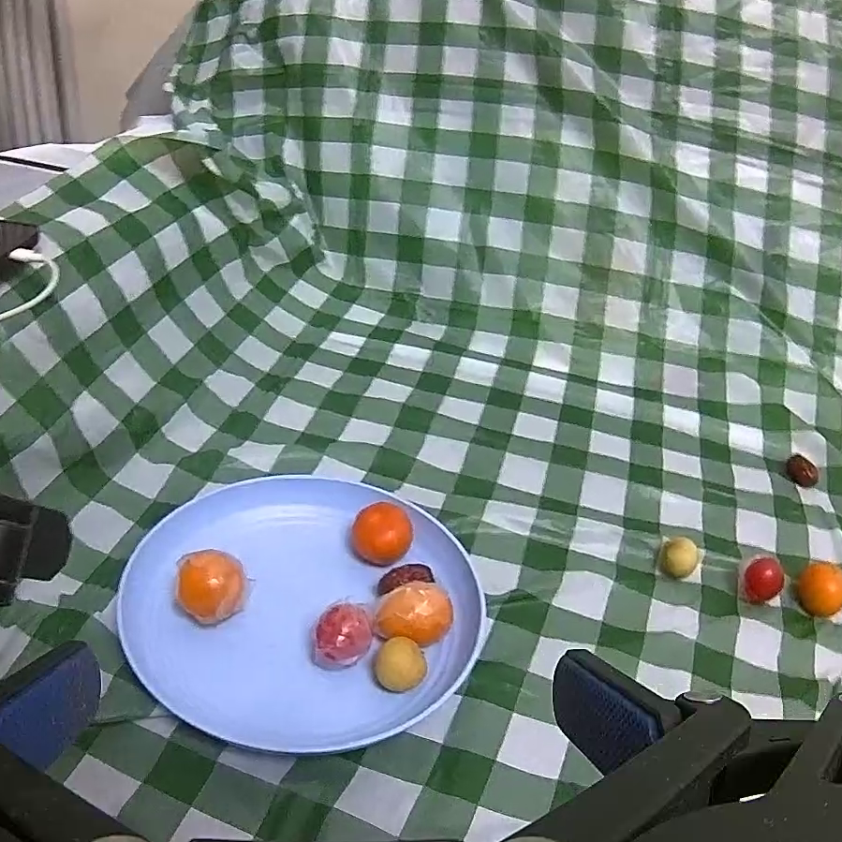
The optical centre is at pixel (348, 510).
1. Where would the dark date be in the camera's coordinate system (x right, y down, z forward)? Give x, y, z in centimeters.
(4.3, 5.3, 38.7)
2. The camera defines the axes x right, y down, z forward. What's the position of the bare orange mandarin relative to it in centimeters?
(3.2, 2.8, 40.9)
